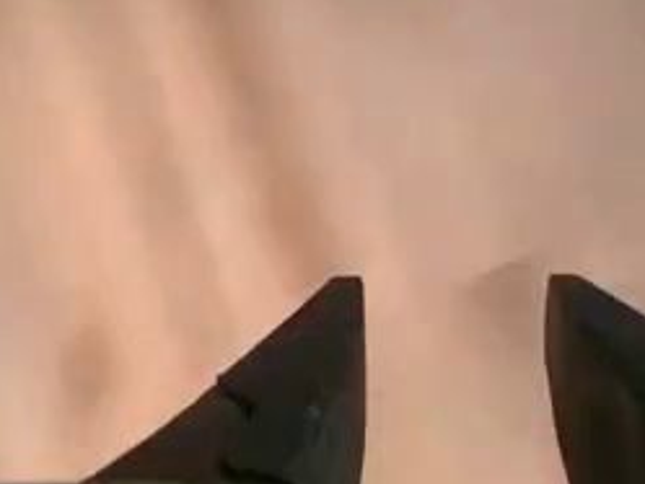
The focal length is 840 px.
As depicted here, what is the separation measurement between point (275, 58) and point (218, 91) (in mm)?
33

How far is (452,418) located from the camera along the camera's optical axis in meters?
0.363

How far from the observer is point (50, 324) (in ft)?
1.446

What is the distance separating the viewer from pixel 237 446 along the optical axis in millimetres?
65

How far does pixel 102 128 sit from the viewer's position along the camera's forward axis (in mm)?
416

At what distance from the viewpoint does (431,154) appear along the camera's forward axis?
0.353 m

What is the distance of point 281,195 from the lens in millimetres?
383

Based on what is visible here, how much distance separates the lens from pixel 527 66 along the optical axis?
33.3cm

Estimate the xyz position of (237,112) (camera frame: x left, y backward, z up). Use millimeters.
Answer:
(38, -387, 60)

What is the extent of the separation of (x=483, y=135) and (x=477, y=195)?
2.5 centimetres

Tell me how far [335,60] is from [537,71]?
8.8 centimetres

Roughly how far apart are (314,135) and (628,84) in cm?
14.4

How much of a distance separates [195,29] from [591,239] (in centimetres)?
20.2

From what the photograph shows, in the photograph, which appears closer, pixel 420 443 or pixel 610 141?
pixel 610 141

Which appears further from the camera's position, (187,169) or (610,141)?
(187,169)

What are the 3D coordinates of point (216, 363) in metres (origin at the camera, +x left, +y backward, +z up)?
(0.049, -0.405, -0.056)

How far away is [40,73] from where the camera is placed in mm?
427

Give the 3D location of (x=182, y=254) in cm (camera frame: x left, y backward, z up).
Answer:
(6.5, -40.6, -0.5)

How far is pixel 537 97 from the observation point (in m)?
0.333

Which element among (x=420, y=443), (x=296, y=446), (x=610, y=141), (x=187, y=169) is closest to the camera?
(x=296, y=446)

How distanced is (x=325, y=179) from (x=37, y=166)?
0.157 m

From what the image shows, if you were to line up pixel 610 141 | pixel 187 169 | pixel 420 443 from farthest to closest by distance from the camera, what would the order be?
pixel 187 169
pixel 420 443
pixel 610 141

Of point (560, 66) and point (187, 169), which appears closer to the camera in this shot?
point (560, 66)
